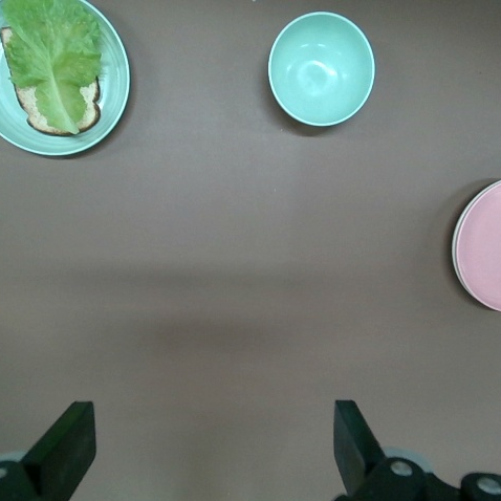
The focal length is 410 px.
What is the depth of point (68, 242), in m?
0.564
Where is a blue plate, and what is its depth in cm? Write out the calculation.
Pixel: (320, 62)
Edges: (268, 68), (374, 68)
Span in pixels = 374 − 268 = 106 px
Physical span ≈ 13.3 cm
Depth = focal length × physical span / span in pixels = 410 × 13.3 / 106 = 51.4 cm
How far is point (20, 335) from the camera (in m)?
0.581
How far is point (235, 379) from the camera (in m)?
0.614
